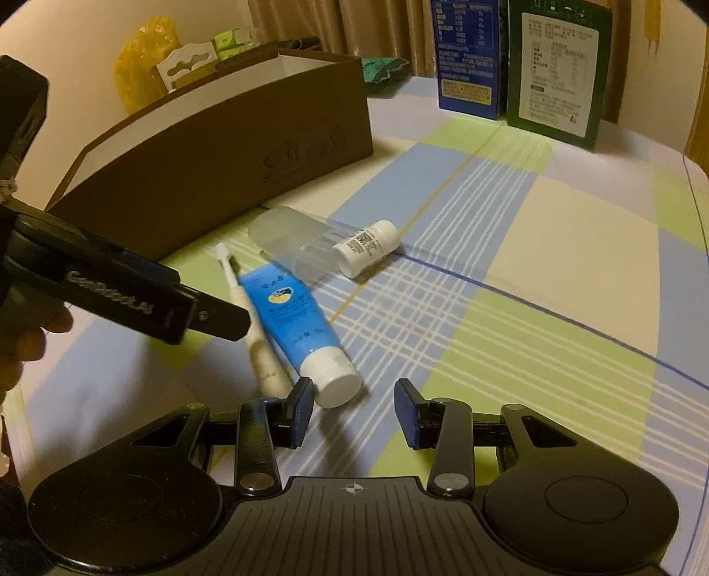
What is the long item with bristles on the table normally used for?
It is a toothbrush, used for cleaning teeth.
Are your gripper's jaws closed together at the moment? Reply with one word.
No
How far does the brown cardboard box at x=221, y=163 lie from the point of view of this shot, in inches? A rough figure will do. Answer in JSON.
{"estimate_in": 10}
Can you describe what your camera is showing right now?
I see a table with a checked cloth in blue, green and cream, with a toothbrush, a blue tube with a white cap and a clear container with a white lid lying on it. An open brown box sits at the left, and a blue carton and a green carton stand at the back. My black gripper is in the foreground, and part of another black device and someone's fingers show at the left edge.
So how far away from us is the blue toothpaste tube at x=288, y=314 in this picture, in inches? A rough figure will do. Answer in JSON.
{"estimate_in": 8}
